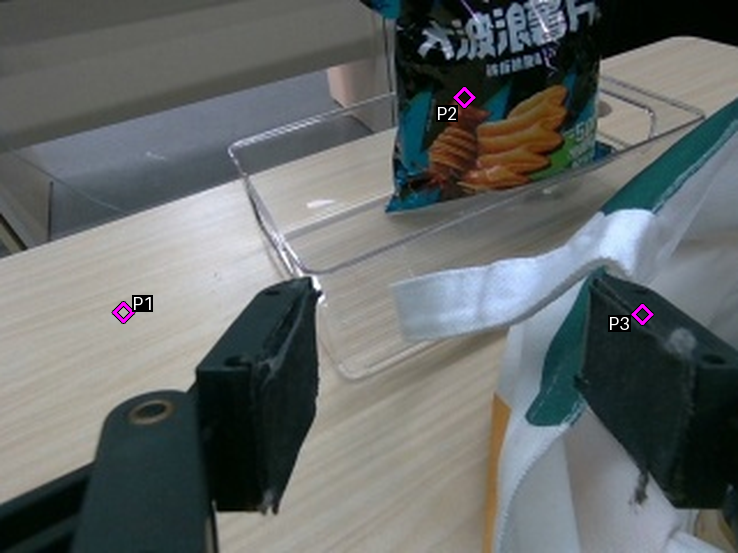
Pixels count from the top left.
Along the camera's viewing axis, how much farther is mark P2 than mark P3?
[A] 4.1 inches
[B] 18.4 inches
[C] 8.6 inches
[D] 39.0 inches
[C]

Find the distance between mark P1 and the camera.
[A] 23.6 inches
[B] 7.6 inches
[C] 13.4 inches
[C]

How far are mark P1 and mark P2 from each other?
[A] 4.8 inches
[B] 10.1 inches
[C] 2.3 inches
[B]

